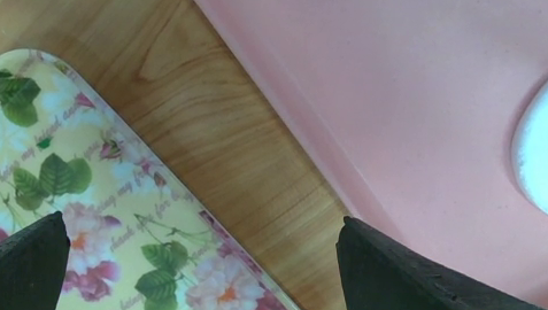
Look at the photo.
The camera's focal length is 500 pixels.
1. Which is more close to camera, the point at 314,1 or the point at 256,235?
The point at 314,1
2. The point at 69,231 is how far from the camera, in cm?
19.6 cm
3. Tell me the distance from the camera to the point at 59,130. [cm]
18.5 cm
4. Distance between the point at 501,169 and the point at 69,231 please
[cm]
16.6 cm
